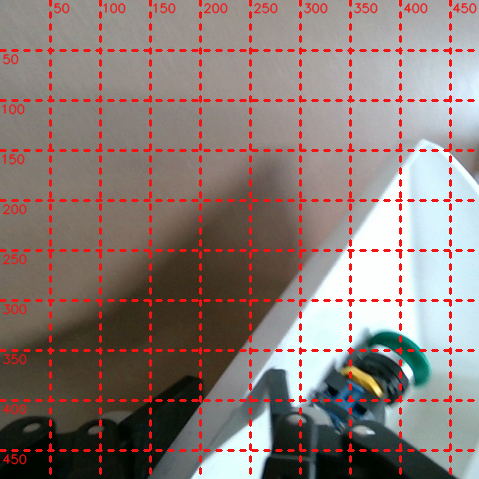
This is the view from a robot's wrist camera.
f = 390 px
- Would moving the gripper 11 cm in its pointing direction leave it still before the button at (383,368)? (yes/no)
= no
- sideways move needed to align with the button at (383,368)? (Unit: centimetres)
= right: 8.1
